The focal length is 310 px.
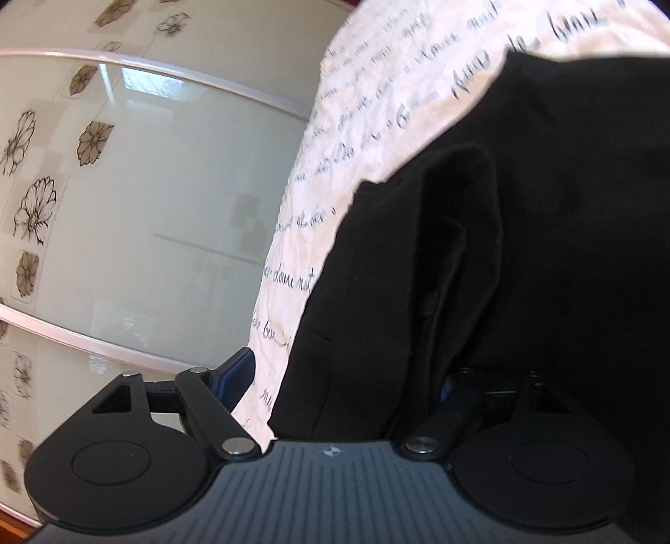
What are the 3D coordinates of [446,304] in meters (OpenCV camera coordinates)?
(0.042, 0.009, 0.110)

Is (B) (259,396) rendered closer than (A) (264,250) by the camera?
Yes

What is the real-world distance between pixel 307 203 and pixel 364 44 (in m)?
0.244

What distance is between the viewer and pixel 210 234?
0.704 metres

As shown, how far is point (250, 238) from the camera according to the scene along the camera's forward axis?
29.48 inches

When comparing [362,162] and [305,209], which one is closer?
[362,162]

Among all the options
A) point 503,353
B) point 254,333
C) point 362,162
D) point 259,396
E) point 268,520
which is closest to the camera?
point 268,520

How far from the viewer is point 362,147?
10.19 inches

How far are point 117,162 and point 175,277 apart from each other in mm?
338

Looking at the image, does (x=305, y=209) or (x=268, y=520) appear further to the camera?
(x=305, y=209)

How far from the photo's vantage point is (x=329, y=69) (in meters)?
0.440

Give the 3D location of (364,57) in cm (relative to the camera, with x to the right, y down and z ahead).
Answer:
(4.1, -28.3, 31.9)

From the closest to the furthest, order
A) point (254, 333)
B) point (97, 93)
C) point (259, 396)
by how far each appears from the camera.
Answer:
point (259, 396) < point (254, 333) < point (97, 93)

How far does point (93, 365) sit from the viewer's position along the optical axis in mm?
562

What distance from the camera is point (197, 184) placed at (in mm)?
691

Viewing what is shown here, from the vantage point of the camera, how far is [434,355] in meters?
0.106

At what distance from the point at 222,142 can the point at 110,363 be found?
620 millimetres

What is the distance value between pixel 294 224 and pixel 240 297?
0.429 metres

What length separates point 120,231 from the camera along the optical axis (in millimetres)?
606

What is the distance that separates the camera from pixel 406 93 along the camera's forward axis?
211mm

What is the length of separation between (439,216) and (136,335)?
2.363 feet

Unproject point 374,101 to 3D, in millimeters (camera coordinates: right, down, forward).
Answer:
(40, -173, 261)

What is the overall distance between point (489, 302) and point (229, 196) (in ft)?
2.407
